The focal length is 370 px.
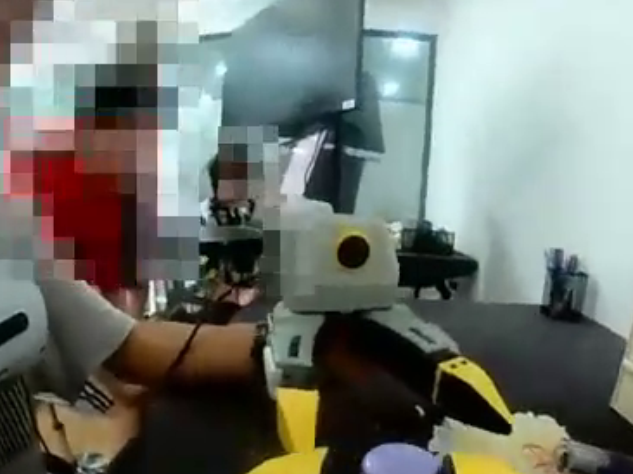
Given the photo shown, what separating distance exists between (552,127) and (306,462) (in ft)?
3.350

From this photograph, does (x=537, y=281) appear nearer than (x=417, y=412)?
No

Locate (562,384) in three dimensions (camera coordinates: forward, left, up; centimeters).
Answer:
(33.1, -28.4, -17.1)

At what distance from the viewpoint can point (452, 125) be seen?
1.921 m

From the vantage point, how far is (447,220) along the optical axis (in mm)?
1909

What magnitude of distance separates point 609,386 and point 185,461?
1.531ft

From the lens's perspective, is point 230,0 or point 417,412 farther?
point 230,0

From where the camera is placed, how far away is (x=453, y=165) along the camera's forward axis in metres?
1.847

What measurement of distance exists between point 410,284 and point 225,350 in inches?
46.07

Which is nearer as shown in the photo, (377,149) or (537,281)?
(537,281)

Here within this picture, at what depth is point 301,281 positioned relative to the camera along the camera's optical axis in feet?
0.769

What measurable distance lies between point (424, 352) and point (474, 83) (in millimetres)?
1676

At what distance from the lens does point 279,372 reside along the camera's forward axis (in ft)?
0.597

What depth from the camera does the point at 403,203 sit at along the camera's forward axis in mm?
2603

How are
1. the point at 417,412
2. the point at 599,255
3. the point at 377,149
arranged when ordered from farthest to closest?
the point at 377,149
the point at 599,255
the point at 417,412

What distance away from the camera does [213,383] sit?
34.2 centimetres

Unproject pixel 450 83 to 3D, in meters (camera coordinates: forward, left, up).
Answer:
(1.973, -0.756, 0.952)

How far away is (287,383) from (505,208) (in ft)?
3.806

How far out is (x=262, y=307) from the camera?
2.152 feet

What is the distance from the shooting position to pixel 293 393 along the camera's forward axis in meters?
0.160

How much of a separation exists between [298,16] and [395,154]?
1.942m

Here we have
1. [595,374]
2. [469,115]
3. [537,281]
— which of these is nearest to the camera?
[595,374]

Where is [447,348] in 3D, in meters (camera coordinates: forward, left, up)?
(0.201, -0.077, -0.067)
